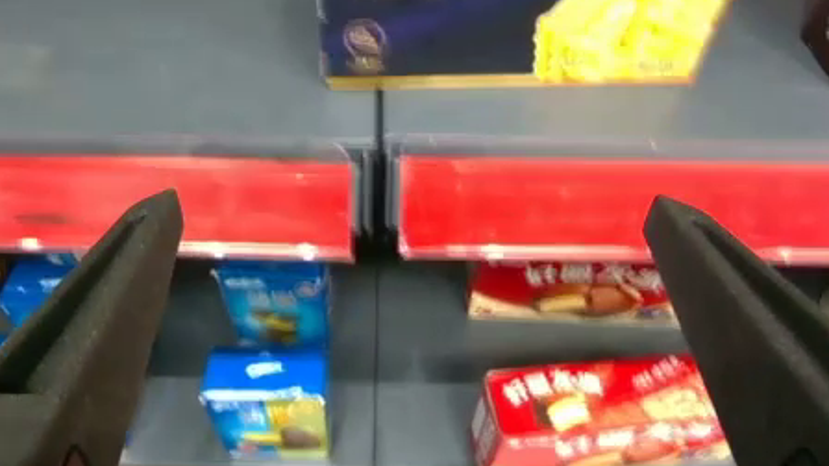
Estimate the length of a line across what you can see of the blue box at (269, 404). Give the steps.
Physical size ≈ 10.0 cm
Edge pixels: (204, 404), (324, 404)
Size in the image = 324 - 204 = 120 px
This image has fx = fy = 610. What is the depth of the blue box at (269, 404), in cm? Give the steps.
Distance = focal length × physical size / size in the image = 610 × 10.0 / 120 = 50.8 cm
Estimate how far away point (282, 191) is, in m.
0.25
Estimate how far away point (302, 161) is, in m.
0.25
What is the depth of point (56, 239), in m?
0.26
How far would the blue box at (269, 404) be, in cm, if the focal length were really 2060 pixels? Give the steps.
Distance = focal length × physical size / size in the image = 2060 × 10.0 / 120 = 171.7 cm
